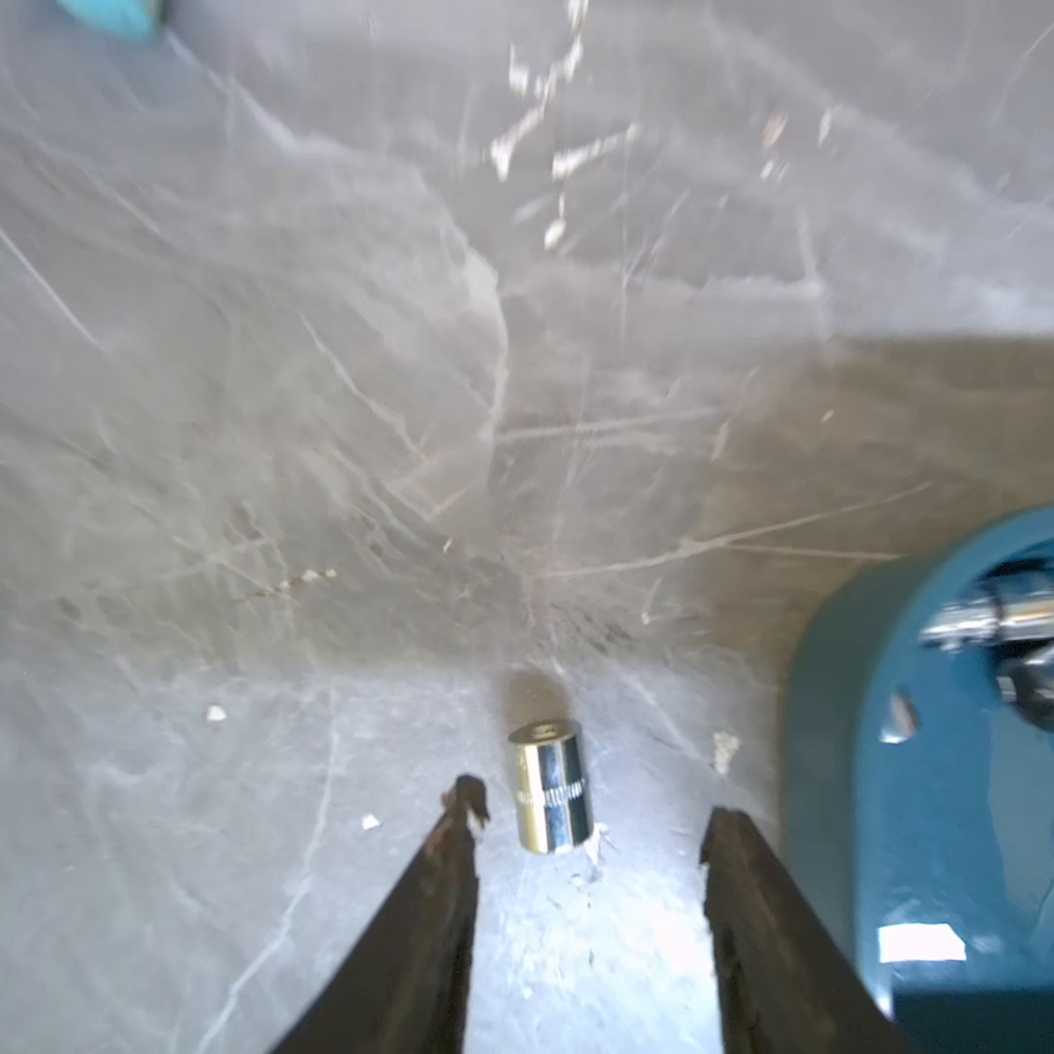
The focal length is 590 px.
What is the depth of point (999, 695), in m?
0.168
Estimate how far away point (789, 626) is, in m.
0.170
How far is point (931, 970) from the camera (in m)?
0.161
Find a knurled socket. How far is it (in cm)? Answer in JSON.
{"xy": [554, 810], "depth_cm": 14.5}
